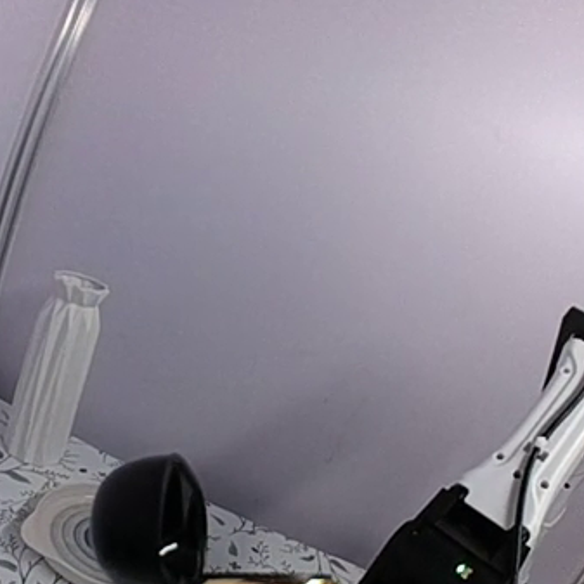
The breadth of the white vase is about 3 in.
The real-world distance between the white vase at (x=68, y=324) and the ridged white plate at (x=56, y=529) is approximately 9 in.
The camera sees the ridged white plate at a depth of 24 in.
